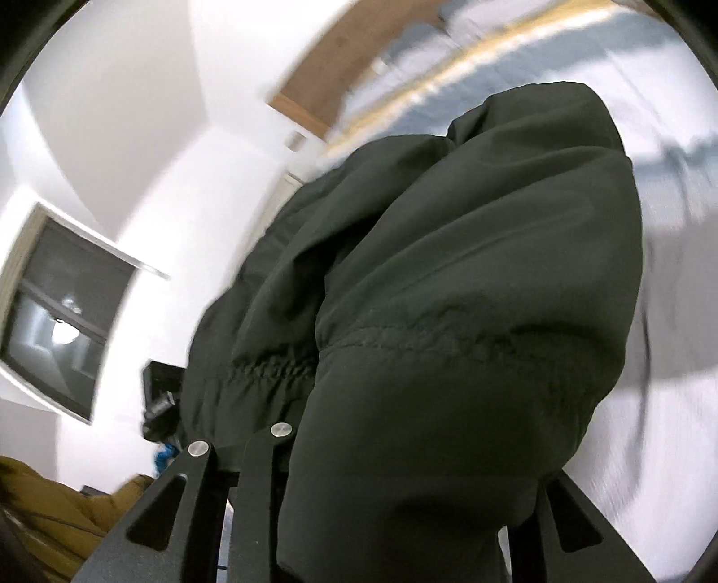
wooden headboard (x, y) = 323,85
